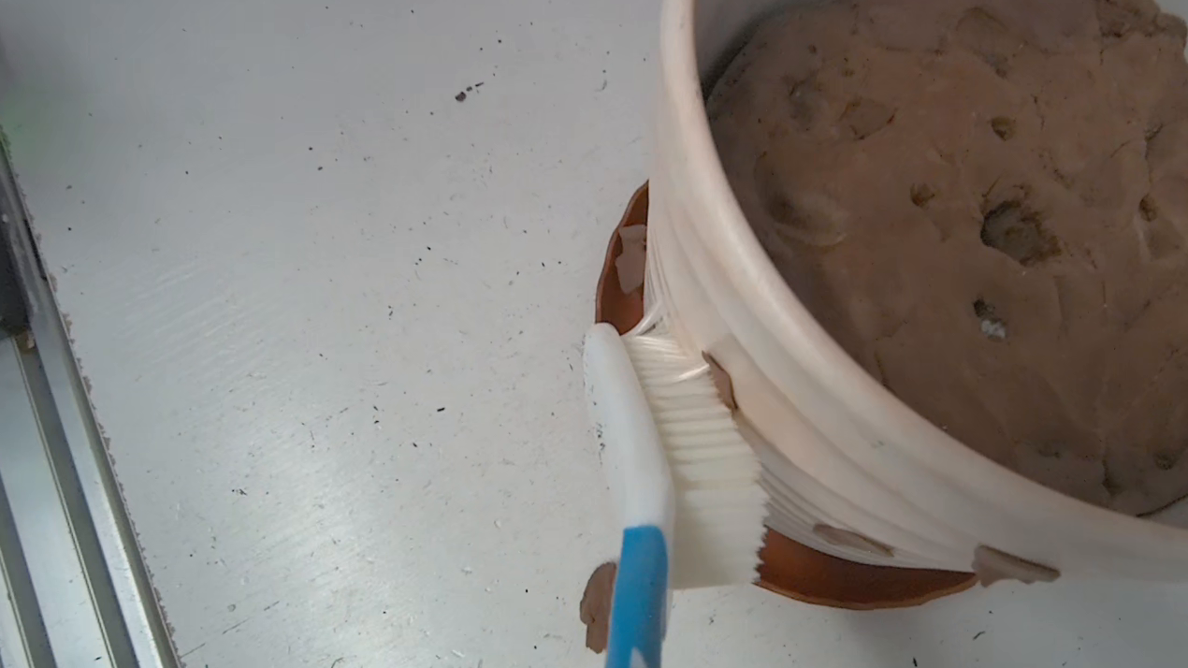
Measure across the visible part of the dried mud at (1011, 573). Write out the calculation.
Physical span ≈ 1.5 cm
Opposite edges: (973, 562), (1043, 582)
Span in pixels = √((1043 - 973)² + (582 - 562)²) = 73 px
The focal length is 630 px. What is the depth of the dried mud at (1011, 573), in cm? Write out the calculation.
Distance from the camera = focal length × physical span / span in pixels = 630 × 1.5 / 73 = 12.9 cm
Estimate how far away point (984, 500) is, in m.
0.101
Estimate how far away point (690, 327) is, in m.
0.139
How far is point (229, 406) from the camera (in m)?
0.280
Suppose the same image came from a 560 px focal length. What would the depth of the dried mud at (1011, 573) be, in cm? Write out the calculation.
Distance from the camera = focal length × physical span / span in pixels = 560 × 1.5 / 73 = 11.5 cm
